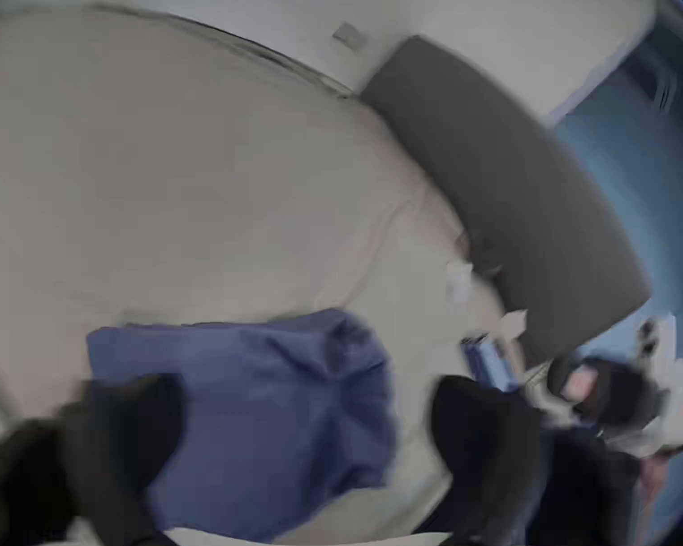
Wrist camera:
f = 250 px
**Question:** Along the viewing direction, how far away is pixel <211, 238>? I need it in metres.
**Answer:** 0.232 metres

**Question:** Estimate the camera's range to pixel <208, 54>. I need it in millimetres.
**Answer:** 454 millimetres

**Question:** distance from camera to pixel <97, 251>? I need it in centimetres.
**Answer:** 15.0 centimetres

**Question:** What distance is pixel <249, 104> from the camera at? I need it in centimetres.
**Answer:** 41.3 centimetres

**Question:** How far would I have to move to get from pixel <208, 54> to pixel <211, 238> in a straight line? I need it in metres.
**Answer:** 0.643 metres

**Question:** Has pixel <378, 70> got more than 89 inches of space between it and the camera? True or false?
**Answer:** False

